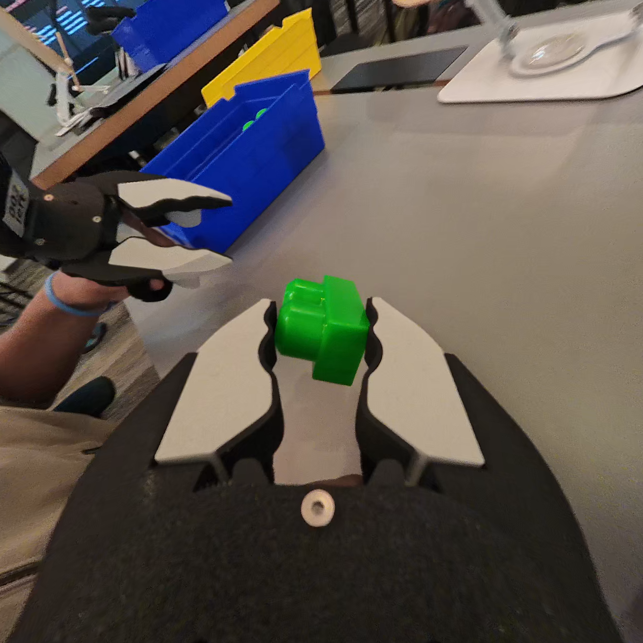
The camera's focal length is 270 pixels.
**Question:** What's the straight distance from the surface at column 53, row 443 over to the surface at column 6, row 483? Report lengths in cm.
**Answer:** About 7.2 centimetres.

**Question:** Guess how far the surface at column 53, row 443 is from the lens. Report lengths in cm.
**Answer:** About 27.5 centimetres.

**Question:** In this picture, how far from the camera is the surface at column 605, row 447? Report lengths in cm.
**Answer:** About 15.1 centimetres.

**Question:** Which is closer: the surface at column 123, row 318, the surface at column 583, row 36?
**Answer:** The surface at column 583, row 36.

